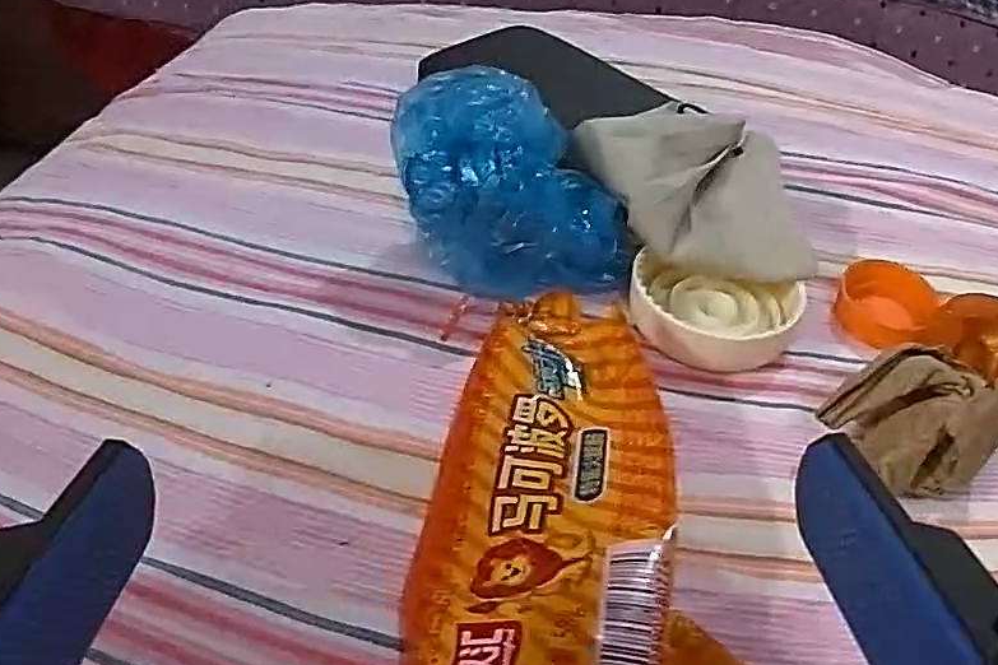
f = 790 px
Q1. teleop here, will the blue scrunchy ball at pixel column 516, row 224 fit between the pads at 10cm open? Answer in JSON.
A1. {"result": true}

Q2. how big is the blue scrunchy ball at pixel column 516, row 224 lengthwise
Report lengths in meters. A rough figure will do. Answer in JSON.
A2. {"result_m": 0.09}

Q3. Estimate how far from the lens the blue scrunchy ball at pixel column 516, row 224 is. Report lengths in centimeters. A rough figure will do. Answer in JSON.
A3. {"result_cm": 25}

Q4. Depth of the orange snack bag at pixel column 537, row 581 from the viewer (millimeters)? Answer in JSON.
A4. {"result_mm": 157}

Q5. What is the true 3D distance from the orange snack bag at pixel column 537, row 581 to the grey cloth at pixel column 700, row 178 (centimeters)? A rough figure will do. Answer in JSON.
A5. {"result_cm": 16}

